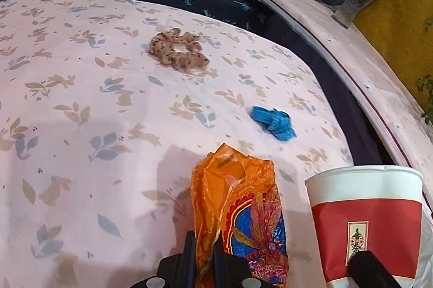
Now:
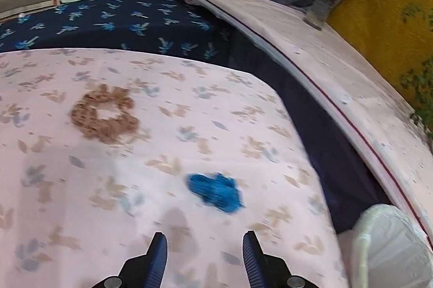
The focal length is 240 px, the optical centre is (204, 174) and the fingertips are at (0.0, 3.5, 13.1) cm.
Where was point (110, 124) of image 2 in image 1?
[188, 57]
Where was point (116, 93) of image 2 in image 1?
[187, 37]
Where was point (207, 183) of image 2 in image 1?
[267, 112]
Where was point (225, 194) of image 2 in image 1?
[282, 122]
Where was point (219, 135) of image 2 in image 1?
[270, 86]
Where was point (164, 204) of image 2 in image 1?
[232, 124]
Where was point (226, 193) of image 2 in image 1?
[283, 121]
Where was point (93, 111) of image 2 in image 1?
[171, 45]
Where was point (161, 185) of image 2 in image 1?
[229, 110]
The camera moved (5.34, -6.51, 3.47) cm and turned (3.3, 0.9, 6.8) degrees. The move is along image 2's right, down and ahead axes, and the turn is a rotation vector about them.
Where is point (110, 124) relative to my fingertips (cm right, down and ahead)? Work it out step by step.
Same point in image 1: (188, 57)
Lens distortion: large, but it mostly cancels out here
Without the rotation = (188, 57) rotated by (-3.3, -0.9, -6.8) degrees = (172, 76)
Disparity in x = 172 - 110 = 62 px
Pixels from centre = 172 - 204 = -32 px
Depth = (focal length * move right - pixels from centre * move ahead) / disparity = (240 * 5.34 - (-32) * 3.47) / 62 = (1281.6 - (-111.04)) / 62 = 1392.64 / 62 = 22.5 cm
Right of the camera ≈ -9.4 cm
Down from the camera ≈ -5.0 cm
From the fingertips = (right, down, depth) - fingertips = (-9.4, -5.0, 22.5) - (0.0, 3.5, 13.1) = (-9.4, -8.5, 9.4) cm
If I closed now, would that point be between the fingertips? no
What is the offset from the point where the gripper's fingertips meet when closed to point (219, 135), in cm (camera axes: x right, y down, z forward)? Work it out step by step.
Same point in image 1: (270, 86)
Lens distortion: too large to triangulate
Depth ≈ 26.9 cm
Right of the camera = (x - centre x) * depth / focal length = (219 - 204) * 26.9 / 240 = 1.7 cm
Down from the camera = (y - centre y) * depth / focal length = (135 - 174) * 26.9 / 240 = -4.4 cm
From the fingertips = (right, down, depth) - fingertips = (1.7, -4.4, 26.9) - (0.0, 3.5, 13.1) = (1.7, -7.9, 13.8) cm
If I closed now, would that point be between the fingertips? no
